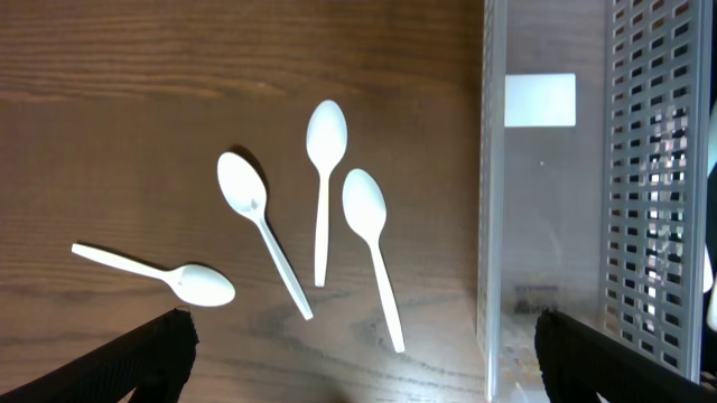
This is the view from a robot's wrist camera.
how far forward along the gripper's pointing direction is the white plastic utensil seen at (x=327, y=134) relative to the finger tips
[cm] No need to be exact. Tell me briefly.

25 cm along the approach axis.

How far does the TCP still need to travel forward to reach the level of the spoon seen at (x=203, y=287)? [cm] No need to be exact. Tell me briefly.

The spoon seen at (x=203, y=287) is 20 cm ahead.

Sideways adjustment for the white plastic utensil seen at (x=327, y=134)? [cm] No need to be exact. Tell me briefly.

About 3 cm to the left.

